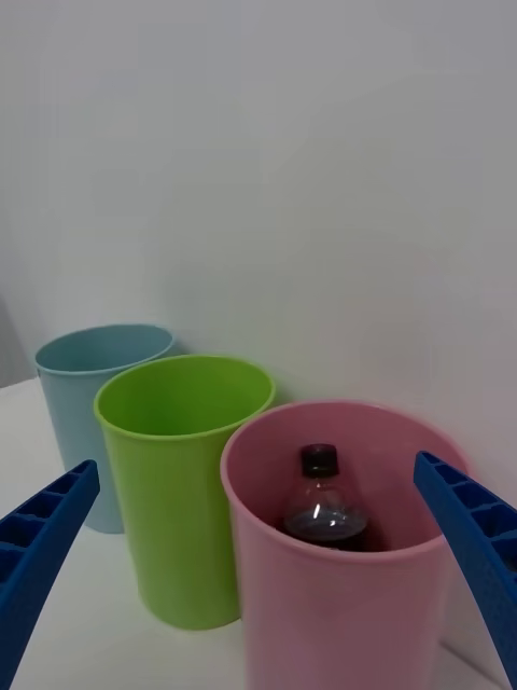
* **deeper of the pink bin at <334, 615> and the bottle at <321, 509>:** The bottle.
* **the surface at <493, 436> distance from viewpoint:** 30.3 centimetres.
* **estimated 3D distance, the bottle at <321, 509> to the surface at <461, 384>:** 14.4 centimetres.
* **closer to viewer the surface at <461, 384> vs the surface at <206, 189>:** The surface at <461, 384>.
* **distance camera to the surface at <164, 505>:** 34.8 centimetres.
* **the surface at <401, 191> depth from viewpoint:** 30.3 centimetres.
